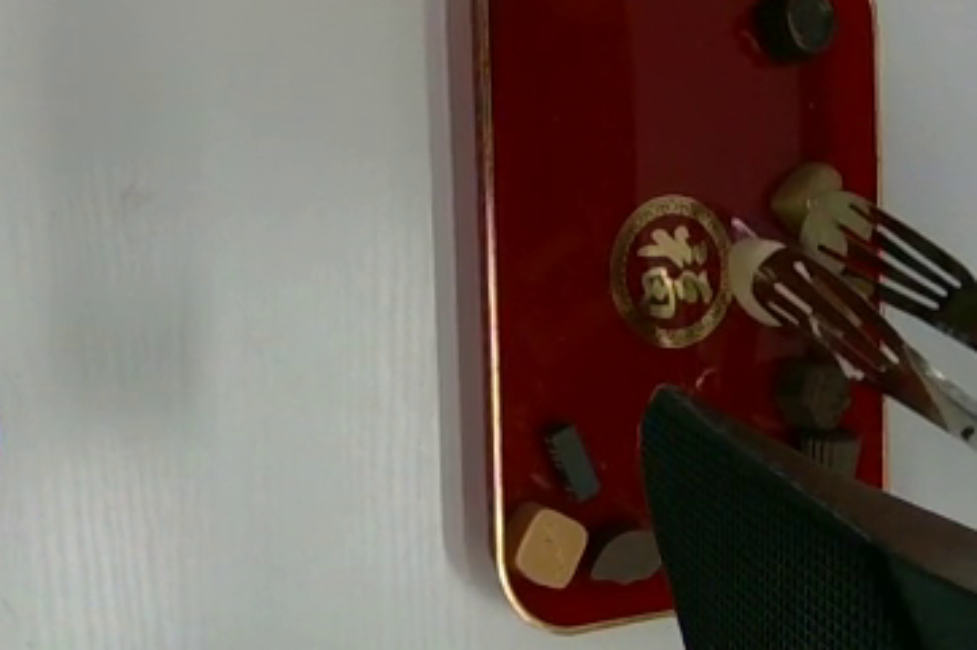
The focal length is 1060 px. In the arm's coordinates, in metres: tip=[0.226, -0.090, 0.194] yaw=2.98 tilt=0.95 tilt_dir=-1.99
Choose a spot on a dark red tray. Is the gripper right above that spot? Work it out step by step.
Dark red tray: at (627, 87)
Spot straight below the gripper: (121, 368)
Error right in the picture ~ 0.178 m
Error up in the picture ~ 0.097 m
Picture right, in the arm's axes = (cos(yaw), sin(yaw)) = (cos(2.98), sin(2.98)) = (-0.987, 0.161)
Picture up, in the arm's axes = (-sin(yaw), cos(yaw)) = (-0.161, -0.987)
Move = error right * picture right + error up * picture up = 0.178 * (-0.987, 0.161) + 0.097 * (-0.161, -0.987) = (-0.191, -0.067) m
Target = tip + move = (0.226, -0.090) + (-0.191, -0.067) = (0.035, -0.157) m
Distance to move = sqrt((-0.191)**2 + (-0.067)**2) = 0.202 m
Lined up (within 0.02 m)? 0.202 >= 0.02, so no
